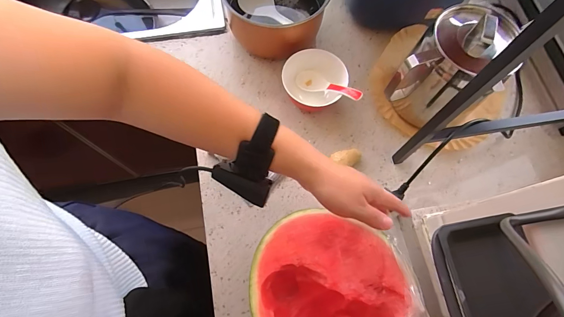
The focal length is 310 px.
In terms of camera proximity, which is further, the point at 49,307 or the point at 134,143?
the point at 134,143

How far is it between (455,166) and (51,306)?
1.884 feet

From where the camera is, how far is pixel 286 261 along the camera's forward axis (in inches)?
14.90

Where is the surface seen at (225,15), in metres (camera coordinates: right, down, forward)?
(-0.113, -0.288, 0.617)

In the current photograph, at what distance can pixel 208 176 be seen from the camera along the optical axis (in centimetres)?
51.6

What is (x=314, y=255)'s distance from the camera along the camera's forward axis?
15.22 inches

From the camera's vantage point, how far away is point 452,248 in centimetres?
28.3

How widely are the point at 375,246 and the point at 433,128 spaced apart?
0.18m

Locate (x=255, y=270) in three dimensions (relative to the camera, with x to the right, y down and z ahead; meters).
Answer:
(-0.032, 0.135, 0.370)

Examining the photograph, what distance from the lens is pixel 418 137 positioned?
45.2 cm

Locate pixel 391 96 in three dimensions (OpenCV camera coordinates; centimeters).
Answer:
(17.8, -10.2, 50.1)

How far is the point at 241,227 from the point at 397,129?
32.2 cm

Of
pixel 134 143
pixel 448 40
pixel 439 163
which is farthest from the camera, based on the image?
pixel 134 143

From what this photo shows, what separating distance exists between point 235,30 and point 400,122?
36.5cm

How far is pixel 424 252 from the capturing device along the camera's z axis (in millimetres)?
444

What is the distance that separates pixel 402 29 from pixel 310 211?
1.370 feet

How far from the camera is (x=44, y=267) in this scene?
177mm

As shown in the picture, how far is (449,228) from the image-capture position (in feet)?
0.89

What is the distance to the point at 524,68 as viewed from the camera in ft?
1.93

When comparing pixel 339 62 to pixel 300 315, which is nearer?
pixel 300 315

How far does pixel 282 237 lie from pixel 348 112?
0.918 ft

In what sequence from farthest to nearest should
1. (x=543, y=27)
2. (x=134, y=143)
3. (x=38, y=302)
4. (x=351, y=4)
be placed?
(x=134, y=143) → (x=351, y=4) → (x=543, y=27) → (x=38, y=302)

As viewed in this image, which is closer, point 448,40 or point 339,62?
point 448,40
